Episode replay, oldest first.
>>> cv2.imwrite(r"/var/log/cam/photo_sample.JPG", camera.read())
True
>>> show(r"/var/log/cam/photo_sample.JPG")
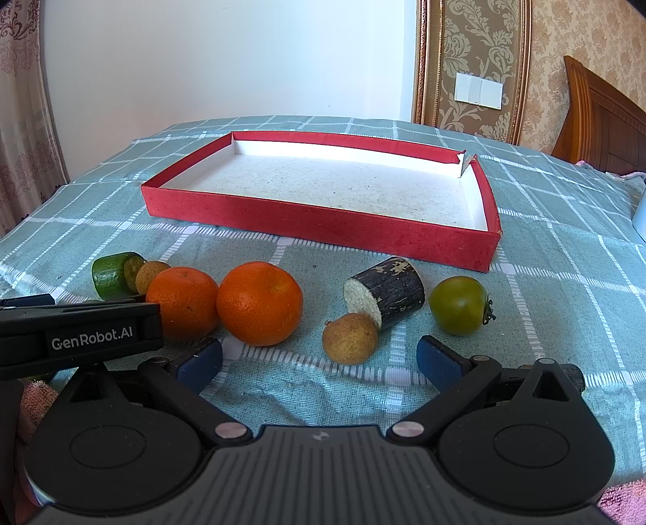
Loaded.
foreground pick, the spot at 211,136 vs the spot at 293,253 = the spot at 293,253
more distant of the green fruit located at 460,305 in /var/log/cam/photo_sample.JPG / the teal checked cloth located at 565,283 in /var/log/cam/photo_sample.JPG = the teal checked cloth
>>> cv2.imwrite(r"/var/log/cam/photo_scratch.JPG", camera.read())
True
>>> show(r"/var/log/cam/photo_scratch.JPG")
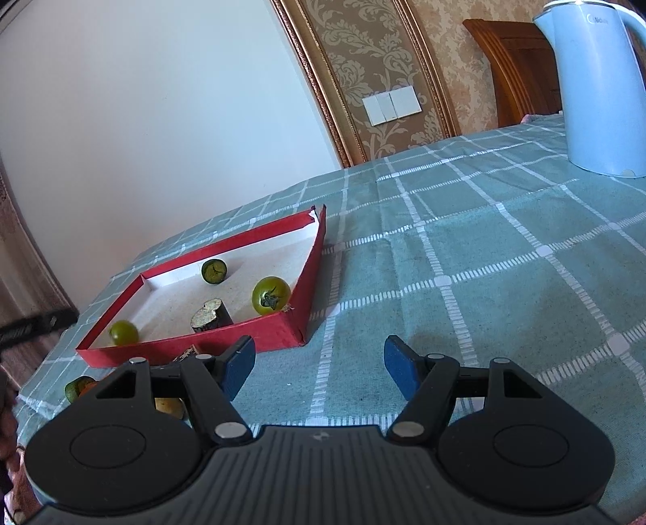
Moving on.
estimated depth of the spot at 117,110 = 0.72 m
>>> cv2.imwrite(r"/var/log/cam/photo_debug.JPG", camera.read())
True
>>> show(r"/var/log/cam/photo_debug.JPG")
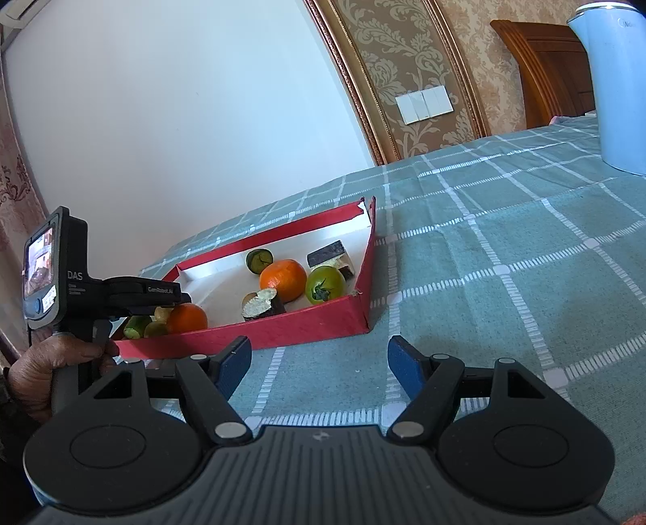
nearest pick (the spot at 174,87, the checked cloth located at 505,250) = the checked cloth located at 505,250
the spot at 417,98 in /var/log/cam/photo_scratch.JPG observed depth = 0.77 m
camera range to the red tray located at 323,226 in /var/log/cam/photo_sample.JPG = 0.21 m
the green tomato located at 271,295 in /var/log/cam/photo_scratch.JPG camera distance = 0.23 m
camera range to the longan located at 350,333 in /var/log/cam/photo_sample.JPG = 0.14 m
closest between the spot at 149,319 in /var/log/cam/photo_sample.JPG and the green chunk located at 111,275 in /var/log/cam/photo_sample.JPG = the spot at 149,319 in /var/log/cam/photo_sample.JPG
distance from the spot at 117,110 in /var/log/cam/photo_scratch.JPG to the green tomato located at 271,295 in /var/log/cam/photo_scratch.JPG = 0.96 m
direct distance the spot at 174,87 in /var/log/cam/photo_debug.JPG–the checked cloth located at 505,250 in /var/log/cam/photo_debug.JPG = 0.99 m
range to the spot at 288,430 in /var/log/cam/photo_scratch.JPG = 0.06 m
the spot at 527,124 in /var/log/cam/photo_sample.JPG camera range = 0.78 m
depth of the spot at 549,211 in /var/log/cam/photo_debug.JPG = 0.23 m
